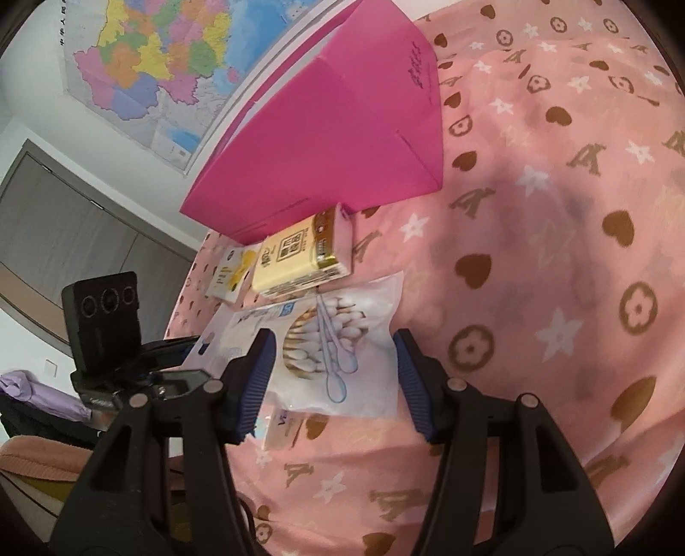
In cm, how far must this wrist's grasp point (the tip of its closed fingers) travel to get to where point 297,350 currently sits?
1.9

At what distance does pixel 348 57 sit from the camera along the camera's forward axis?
9.6 cm

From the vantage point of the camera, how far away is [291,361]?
0.126 metres

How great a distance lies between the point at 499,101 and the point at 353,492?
0.253 m

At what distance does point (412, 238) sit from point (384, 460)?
0.119m

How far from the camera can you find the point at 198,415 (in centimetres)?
6.0

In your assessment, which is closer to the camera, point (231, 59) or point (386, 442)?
point (386, 442)

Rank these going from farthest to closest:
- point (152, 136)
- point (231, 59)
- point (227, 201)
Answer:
point (152, 136) → point (231, 59) → point (227, 201)

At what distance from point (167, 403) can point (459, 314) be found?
0.119 meters

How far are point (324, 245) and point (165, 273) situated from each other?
1.521 meters

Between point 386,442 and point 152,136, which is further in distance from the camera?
point 152,136

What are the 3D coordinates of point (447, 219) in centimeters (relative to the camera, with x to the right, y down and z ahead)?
(6.3, -2.7, 13.4)

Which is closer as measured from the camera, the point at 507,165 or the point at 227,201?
the point at 507,165

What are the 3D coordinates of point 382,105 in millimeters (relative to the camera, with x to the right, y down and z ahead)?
(25, -81, 111)

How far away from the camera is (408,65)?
0.143 meters

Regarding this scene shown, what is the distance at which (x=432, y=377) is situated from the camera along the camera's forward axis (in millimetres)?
78

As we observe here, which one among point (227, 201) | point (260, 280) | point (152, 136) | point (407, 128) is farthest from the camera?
point (152, 136)

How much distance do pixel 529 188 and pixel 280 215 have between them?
0.201 meters

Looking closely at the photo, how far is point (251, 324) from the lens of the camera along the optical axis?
0.171 metres

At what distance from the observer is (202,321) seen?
0.346 meters

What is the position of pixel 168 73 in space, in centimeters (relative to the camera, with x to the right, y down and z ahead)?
(-34.2, -40.6, 35.2)

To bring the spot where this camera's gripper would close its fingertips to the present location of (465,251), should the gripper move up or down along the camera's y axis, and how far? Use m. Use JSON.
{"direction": "up", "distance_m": 0.045}

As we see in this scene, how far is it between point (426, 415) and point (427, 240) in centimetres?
9.6

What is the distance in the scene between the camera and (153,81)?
0.372 m

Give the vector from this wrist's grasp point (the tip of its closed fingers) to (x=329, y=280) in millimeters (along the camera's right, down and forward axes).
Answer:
(-3, -29, 47)

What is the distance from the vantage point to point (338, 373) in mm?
115

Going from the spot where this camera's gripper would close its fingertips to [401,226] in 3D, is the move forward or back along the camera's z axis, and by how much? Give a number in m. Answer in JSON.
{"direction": "forward", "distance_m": 0.029}
